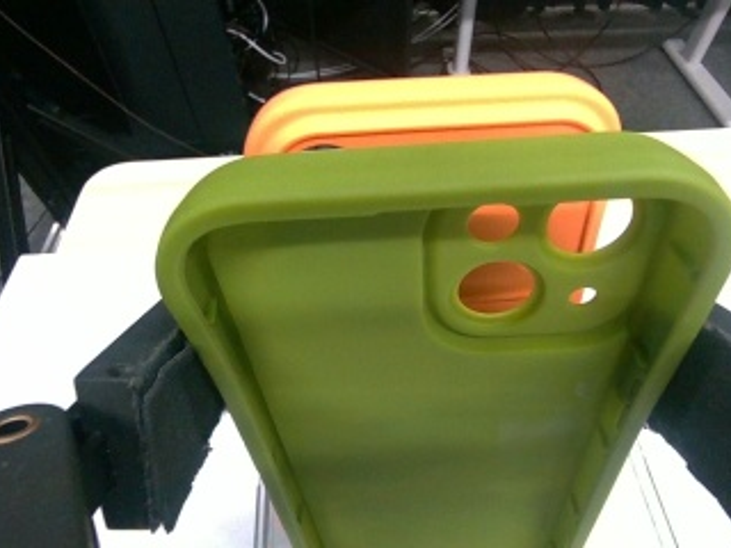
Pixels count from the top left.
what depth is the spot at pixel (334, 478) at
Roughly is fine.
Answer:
10 centimeters
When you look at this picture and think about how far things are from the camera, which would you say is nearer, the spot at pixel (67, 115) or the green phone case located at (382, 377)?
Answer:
the green phone case located at (382, 377)
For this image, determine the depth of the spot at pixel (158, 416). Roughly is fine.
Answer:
7 centimeters
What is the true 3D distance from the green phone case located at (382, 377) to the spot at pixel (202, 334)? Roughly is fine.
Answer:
3 centimeters
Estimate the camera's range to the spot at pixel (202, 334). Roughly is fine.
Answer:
7 centimeters
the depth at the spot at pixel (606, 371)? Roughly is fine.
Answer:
8 centimeters
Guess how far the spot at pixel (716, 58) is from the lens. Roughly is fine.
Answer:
157 centimeters
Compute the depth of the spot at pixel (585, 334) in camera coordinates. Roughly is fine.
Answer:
8 centimeters
